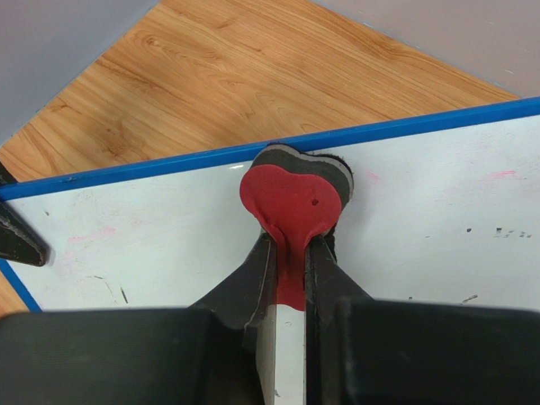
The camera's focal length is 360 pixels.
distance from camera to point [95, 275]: 18.4 cm.
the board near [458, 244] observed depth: 15.3 cm.
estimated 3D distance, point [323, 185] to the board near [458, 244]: 7.8 cm.
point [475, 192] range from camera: 14.0 cm.
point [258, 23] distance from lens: 42.8 cm.
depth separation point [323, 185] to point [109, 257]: 6.1 cm.
